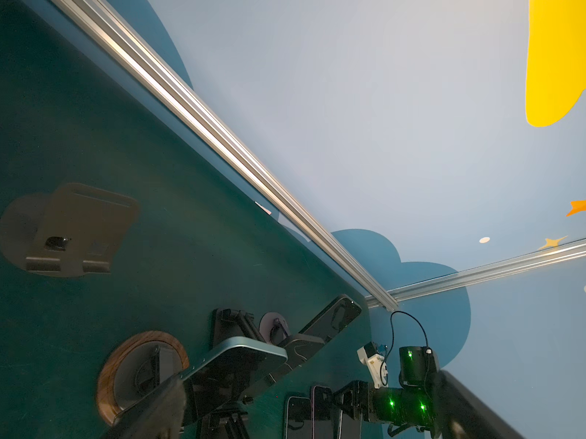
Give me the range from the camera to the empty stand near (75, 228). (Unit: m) ~0.215 m.
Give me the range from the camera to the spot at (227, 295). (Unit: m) ~0.397 m.
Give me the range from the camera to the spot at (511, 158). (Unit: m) ~0.436 m.
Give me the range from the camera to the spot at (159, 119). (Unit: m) ~0.420 m.
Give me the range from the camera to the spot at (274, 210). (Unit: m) ~0.572 m.
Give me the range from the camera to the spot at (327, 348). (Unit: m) ~0.570 m.
